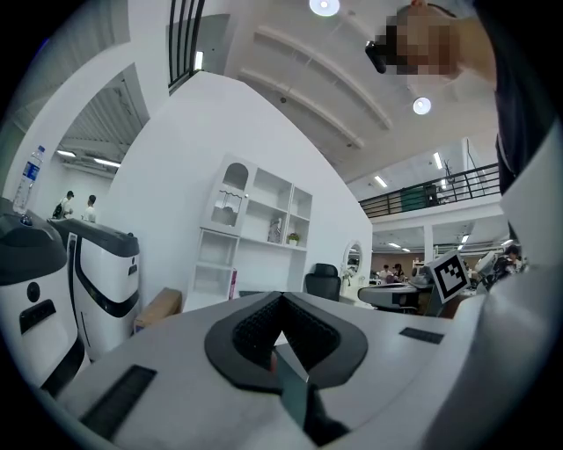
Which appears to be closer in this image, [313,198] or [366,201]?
[313,198]

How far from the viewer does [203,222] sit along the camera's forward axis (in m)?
0.887

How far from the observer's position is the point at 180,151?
44.00 inches

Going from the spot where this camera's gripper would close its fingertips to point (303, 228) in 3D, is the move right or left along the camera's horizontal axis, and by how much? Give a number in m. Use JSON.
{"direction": "right", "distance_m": 0.242}

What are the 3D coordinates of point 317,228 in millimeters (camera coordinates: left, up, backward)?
(-498, -52, -1831)

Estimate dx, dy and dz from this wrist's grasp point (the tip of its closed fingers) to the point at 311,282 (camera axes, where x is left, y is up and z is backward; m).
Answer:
(-0.376, -0.694, -1.483)

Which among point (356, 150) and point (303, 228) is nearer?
point (303, 228)

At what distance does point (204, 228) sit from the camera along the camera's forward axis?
89.2cm

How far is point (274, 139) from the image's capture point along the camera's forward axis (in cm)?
170.1

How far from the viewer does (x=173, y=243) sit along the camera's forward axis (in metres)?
1.022

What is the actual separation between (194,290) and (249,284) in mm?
542

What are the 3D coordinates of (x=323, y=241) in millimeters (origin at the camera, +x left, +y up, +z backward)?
(-599, -245, -1857)

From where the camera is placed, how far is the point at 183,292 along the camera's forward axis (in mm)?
998

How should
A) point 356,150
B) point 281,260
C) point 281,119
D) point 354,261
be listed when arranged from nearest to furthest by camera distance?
1. point 281,260
2. point 281,119
3. point 354,261
4. point 356,150

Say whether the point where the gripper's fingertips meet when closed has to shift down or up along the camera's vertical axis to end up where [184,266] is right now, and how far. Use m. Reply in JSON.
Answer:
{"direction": "down", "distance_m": 0.342}

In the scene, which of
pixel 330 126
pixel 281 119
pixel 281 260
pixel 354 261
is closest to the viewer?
pixel 281 260

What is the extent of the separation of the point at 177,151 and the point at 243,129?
34.12 inches

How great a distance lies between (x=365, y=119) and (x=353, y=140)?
109.4cm

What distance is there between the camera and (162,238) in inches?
38.39

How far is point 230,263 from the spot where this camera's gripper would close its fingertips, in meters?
1.079

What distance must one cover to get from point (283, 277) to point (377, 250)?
22.662ft

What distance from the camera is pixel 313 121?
4717 mm

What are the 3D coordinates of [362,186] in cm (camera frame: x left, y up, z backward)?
(-400.9, 187.2, -583.2)

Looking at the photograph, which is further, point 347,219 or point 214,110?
point 347,219

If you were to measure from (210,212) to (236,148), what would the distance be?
955 mm

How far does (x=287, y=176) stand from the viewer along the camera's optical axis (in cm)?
170.8

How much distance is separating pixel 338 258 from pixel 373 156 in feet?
19.132
